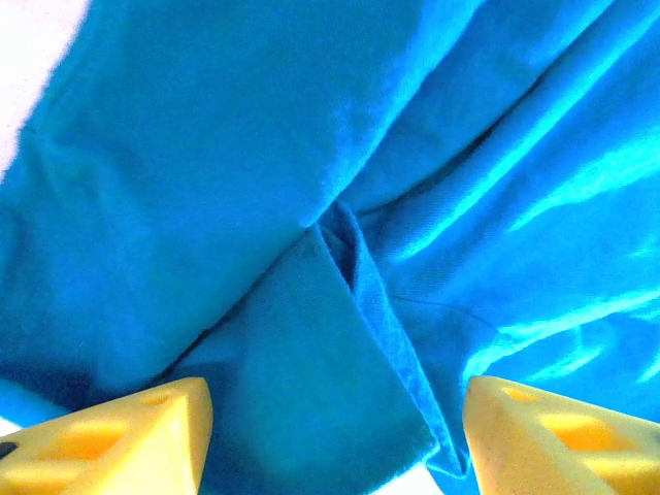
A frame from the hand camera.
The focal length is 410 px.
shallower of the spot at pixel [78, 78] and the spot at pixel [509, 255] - the spot at pixel [78, 78]
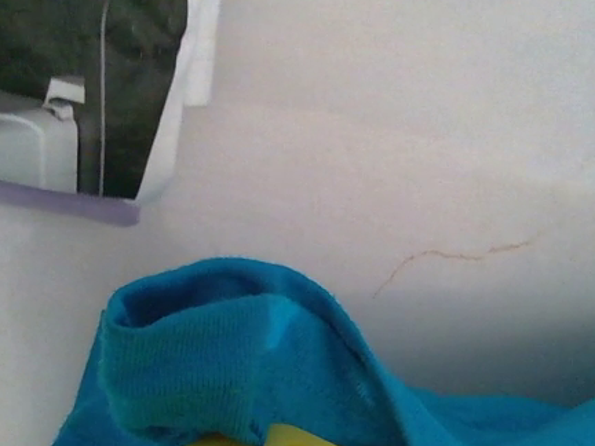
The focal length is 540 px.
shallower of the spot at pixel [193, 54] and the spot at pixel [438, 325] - the spot at pixel [193, 54]
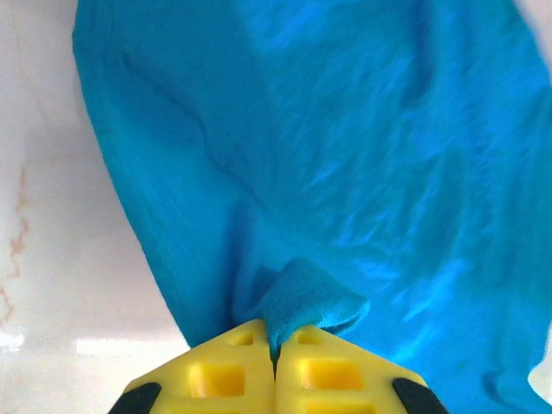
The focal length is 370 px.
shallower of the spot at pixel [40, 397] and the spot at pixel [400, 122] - the spot at pixel [40, 397]
